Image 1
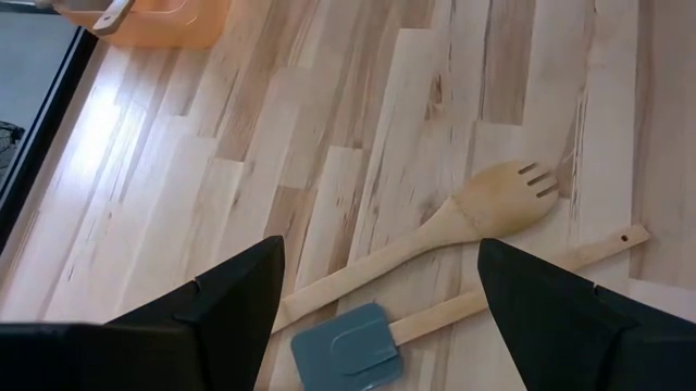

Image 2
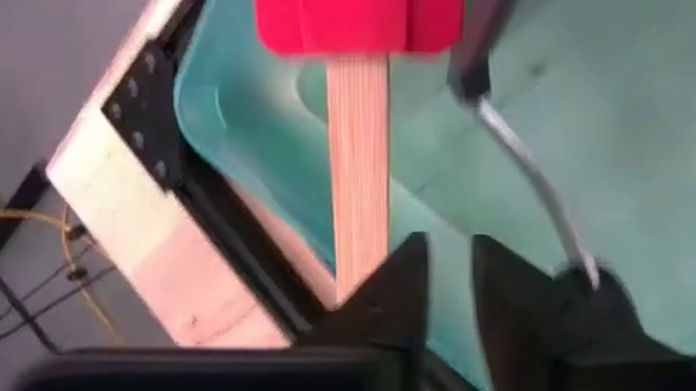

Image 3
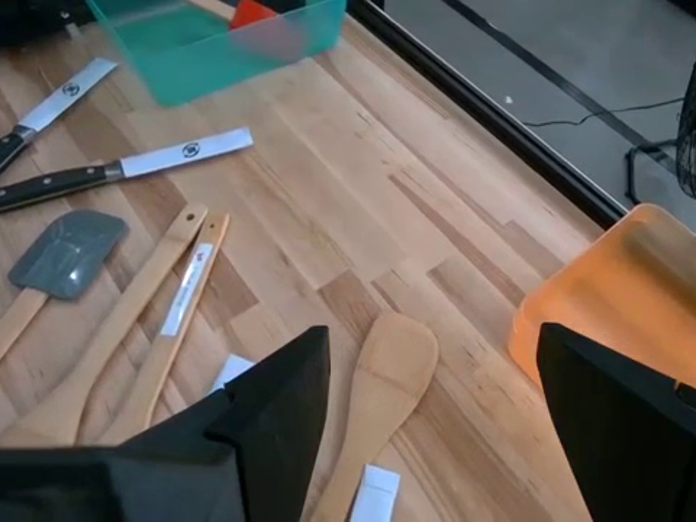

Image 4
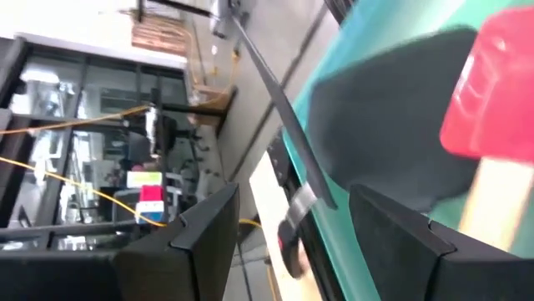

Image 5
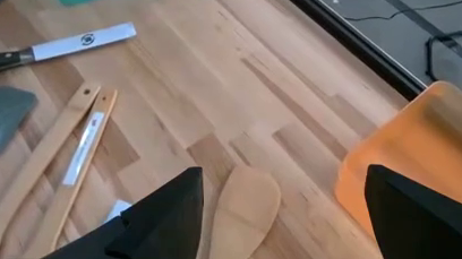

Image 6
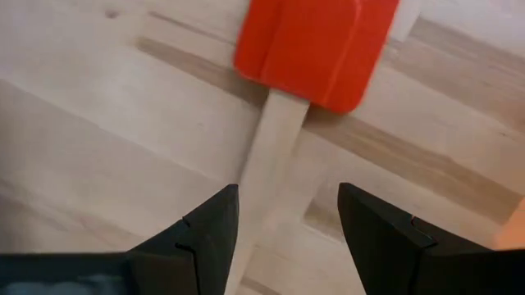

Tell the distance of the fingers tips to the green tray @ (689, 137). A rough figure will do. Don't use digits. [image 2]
One hundred twenty-three millimetres.
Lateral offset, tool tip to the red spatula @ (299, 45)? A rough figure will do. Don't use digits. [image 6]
Right: four millimetres.
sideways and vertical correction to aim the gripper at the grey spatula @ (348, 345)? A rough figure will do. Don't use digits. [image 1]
Left: twelve millimetres and down: one hundred fifty-nine millimetres.
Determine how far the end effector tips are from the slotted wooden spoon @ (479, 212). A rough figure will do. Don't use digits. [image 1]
Two hundred eleven millimetres.
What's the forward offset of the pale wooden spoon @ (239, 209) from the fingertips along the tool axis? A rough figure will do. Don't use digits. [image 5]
Two hundred twenty-eight millimetres.
